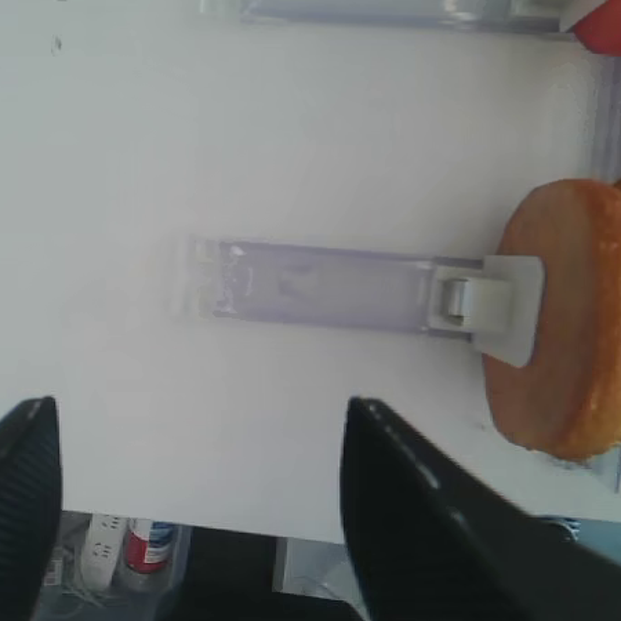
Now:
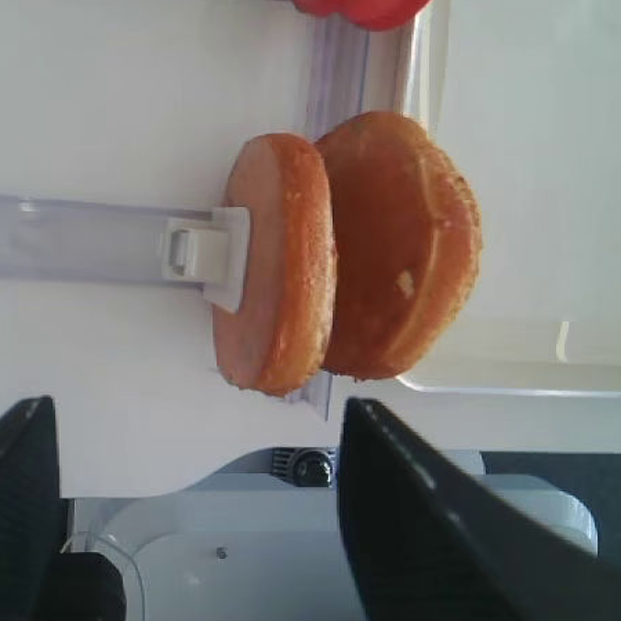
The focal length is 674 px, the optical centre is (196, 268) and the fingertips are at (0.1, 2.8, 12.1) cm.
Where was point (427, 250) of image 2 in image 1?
out of view
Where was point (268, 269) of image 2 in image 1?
[573, 323]
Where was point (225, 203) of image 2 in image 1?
[503, 251]
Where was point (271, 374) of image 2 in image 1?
[576, 437]
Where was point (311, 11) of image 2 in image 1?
[606, 52]
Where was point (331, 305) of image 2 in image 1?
out of view
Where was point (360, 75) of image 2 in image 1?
out of view
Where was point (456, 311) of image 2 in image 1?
out of view
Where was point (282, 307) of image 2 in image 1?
[593, 364]
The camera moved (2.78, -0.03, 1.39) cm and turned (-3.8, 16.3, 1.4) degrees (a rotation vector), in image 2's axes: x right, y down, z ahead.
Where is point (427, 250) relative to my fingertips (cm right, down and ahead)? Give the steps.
Match in image 1: out of view, so can't triangulate
Depth by eye ≈ 20.9 cm
Right of the camera = (x - centre x) · depth / focal length = (427 - 196) · 20.9 / 674 = 7.2 cm
Down from the camera = (y - centre y) · depth / focal length = (250 - 268) · 20.9 / 674 = -0.6 cm
Offset = (right, down, depth) - fingertips = (7.2, -0.6, 20.9) - (0.1, 2.8, 12.1) = (7.1, -3.4, 8.8) cm
Between the fingers? no
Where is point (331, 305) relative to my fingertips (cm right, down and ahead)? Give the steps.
Match in image 1: out of view, so can't triangulate
Depth by eye ≈ 20.4 cm
Right of the camera = (x - centre x) · depth / focal length = (331 - 196) · 20.4 / 674 = 4.1 cm
Down from the camera = (y - centre y) · depth / focal length = (305 - 268) · 20.4 / 674 = 1.1 cm
Offset = (right, down, depth) - fingertips = (4.1, 1.1, 20.4) - (0.1, 2.8, 12.1) = (4.0, -1.7, 8.3) cm
Between the fingers? no
